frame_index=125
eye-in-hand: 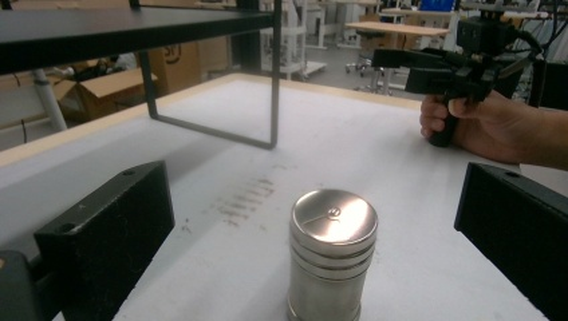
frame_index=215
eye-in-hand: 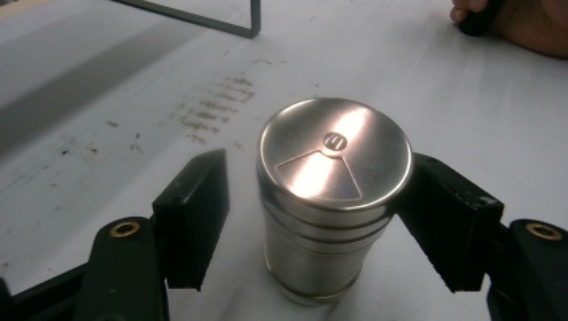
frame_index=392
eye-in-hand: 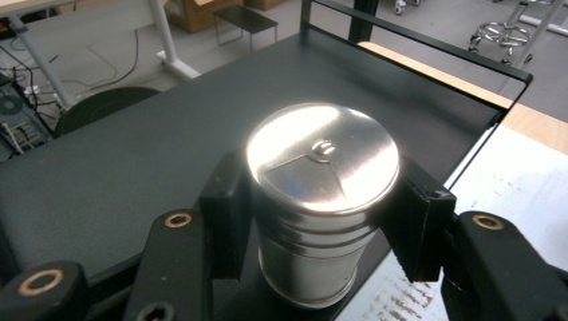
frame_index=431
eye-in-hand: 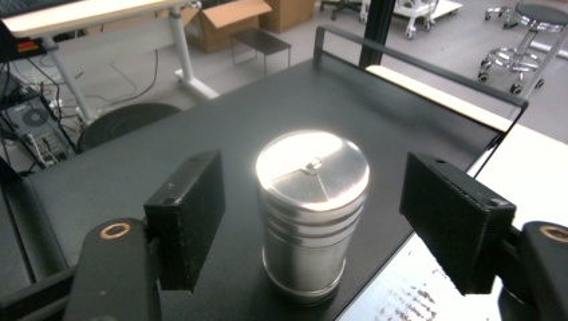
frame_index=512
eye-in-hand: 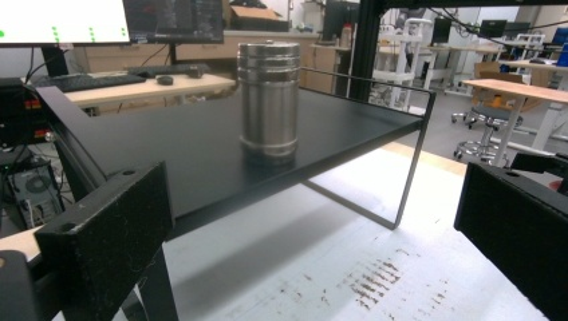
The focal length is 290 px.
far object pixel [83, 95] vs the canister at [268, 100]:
pixel [83, 95]
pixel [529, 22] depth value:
432.8 cm
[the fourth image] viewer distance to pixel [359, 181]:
9.6 cm
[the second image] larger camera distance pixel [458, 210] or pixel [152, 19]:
pixel [152, 19]
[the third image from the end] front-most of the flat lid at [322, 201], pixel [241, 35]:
the flat lid at [322, 201]
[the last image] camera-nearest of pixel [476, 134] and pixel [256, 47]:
pixel [256, 47]
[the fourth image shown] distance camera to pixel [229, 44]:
219.1 cm
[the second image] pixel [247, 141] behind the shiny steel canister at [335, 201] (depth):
11.9 cm
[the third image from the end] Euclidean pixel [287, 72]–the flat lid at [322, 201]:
21.6 cm
